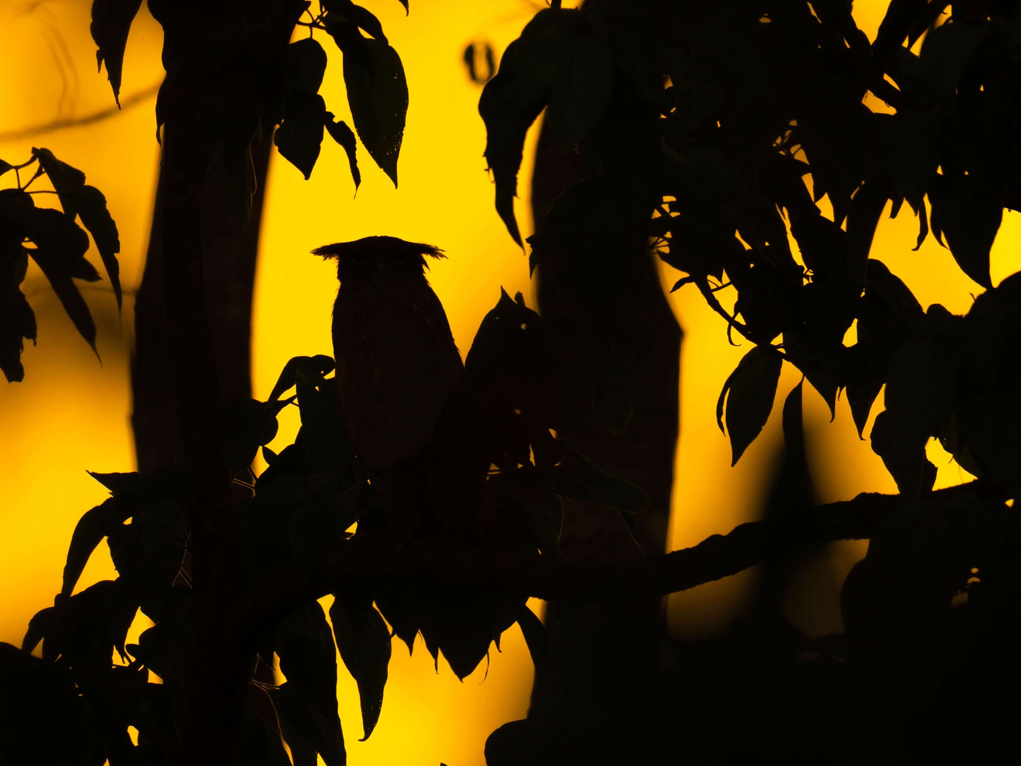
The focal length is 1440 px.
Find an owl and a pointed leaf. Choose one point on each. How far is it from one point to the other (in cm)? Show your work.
Owl: pixel (404, 388), depth: about 190.5 cm
Pointed leaf: pixel (120, 6), depth: about 175.7 cm
Gap across the image: about 57.2 cm
Depth gap = 190.5 - 175.7 = 14.8 cm
Straight-line distance = sqrt(gap across the image^2 + depth gap^2) = sqrt(57.2^2 + 14.8^2) = 59.1 cm
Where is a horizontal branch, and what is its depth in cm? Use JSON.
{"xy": [685, 564], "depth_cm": 159.4}
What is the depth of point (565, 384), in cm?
173.7
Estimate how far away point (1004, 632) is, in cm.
144.0
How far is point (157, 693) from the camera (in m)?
1.943
